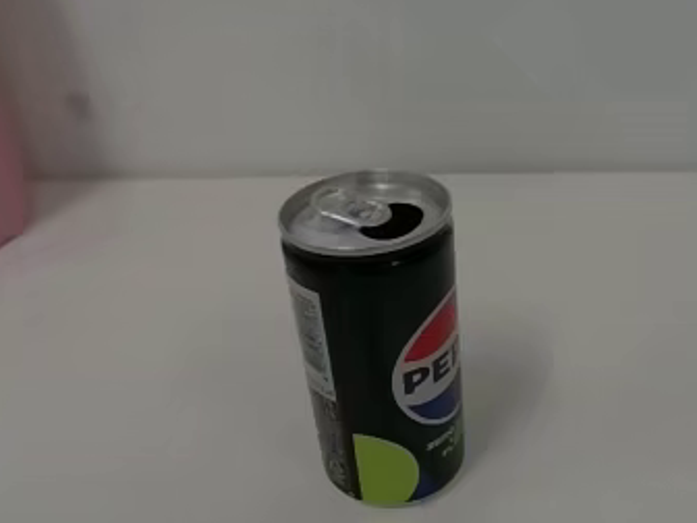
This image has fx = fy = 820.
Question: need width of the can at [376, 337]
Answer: 5.0 cm.

